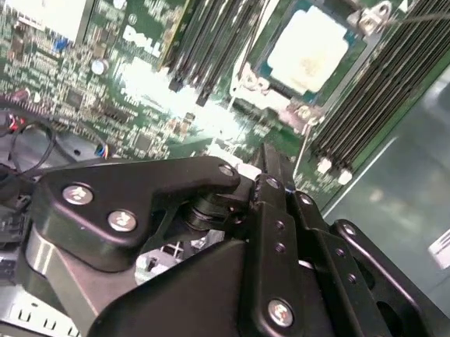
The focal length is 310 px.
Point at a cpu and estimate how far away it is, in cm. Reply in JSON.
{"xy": [308, 54], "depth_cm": 20.8}
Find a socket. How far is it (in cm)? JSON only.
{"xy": [251, 78], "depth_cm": 21.9}
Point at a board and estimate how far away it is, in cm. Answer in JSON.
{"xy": [117, 96], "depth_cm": 23.2}
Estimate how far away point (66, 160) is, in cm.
25.1
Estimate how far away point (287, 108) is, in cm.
22.8
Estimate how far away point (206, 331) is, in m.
0.06
